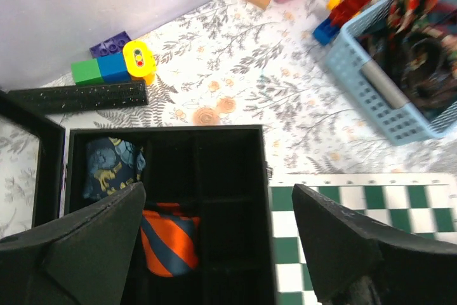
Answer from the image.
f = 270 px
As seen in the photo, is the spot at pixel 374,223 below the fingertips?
Yes.
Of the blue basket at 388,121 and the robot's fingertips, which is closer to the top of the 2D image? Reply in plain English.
The blue basket at 388,121 is nearer the top of the 2D image than the robot's fingertips.
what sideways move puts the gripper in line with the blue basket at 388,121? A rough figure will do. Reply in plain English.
Probably 0.27 m right.
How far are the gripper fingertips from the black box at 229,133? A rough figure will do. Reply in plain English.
That's about 0.22 m.
